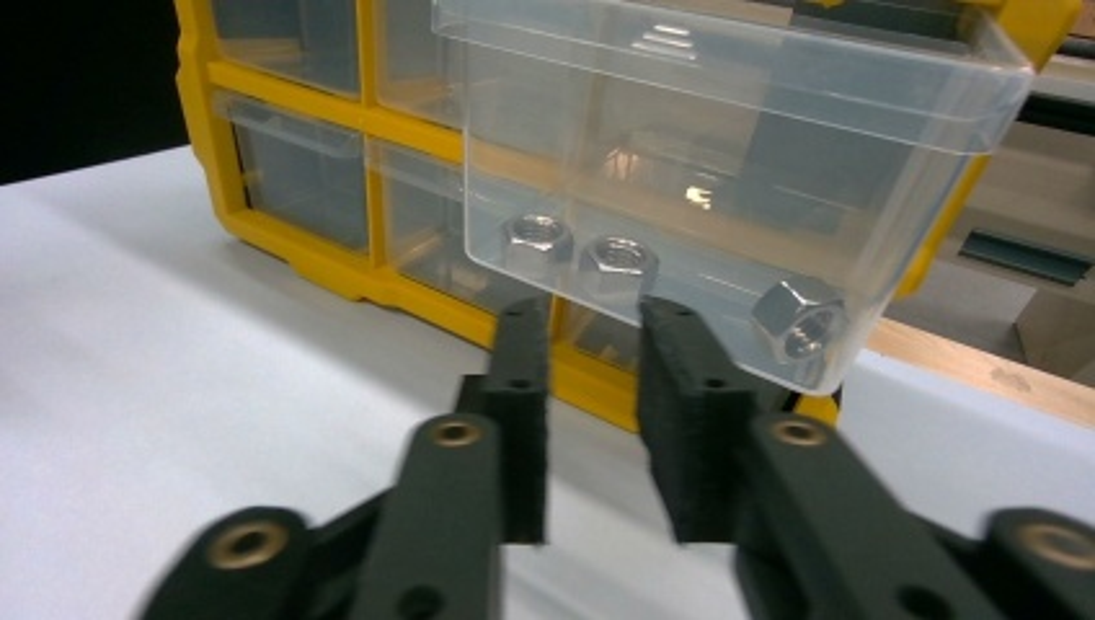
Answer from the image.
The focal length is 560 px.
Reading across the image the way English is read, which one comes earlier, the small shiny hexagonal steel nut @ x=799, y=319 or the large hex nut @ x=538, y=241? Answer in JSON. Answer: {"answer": "the large hex nut"}
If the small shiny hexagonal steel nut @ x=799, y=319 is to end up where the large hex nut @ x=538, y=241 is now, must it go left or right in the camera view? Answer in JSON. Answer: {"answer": "left"}
